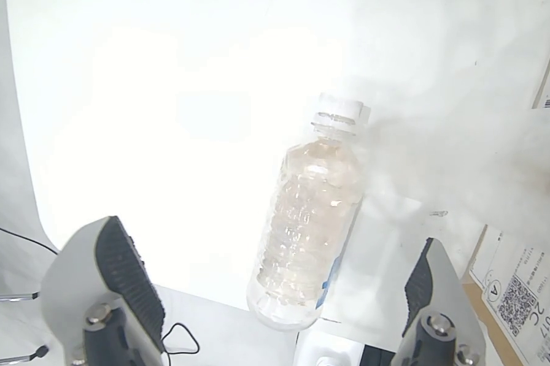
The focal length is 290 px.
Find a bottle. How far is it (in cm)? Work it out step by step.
Location: (316, 200)
Edges: (280, 329), (344, 100)
Size in the image = sqrt((344 - 280)^2 + (329 - 100)^2) = 238 px
Actual size: about 17.3 cm
Depth = focal length * actual size / size in the image = 290 * 17.3 / 238 = 21.1 cm
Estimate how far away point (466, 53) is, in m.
0.19
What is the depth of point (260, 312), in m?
0.23
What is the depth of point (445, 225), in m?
0.23
